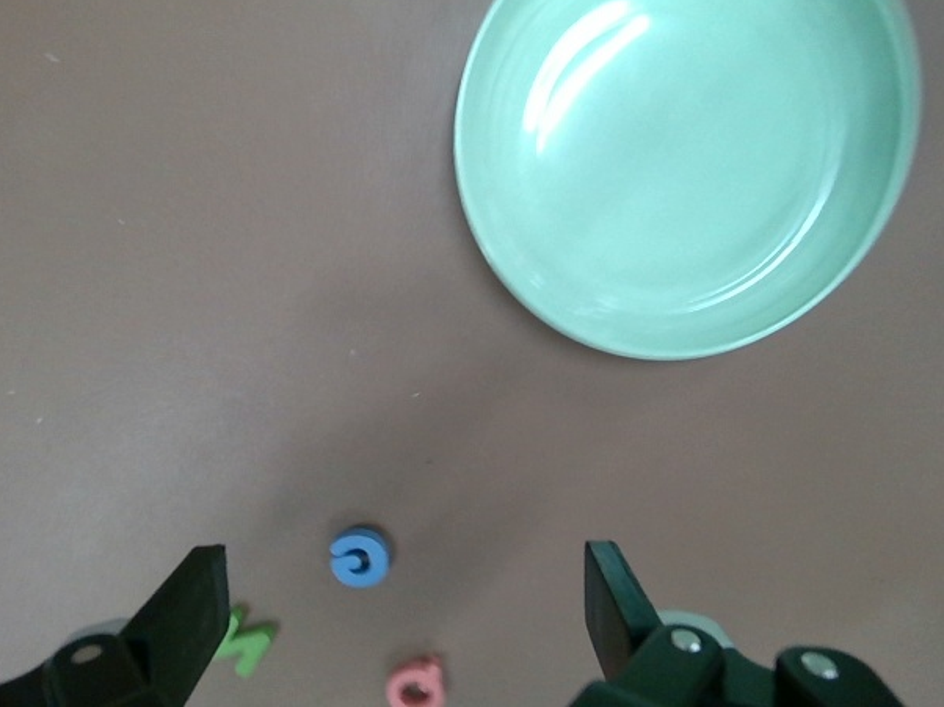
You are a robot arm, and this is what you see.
The pale mint green plate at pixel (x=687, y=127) sits eleven inches from the camera.
To aim the arm at the pale mint green plate, jog it five inches to the right and six inches up.
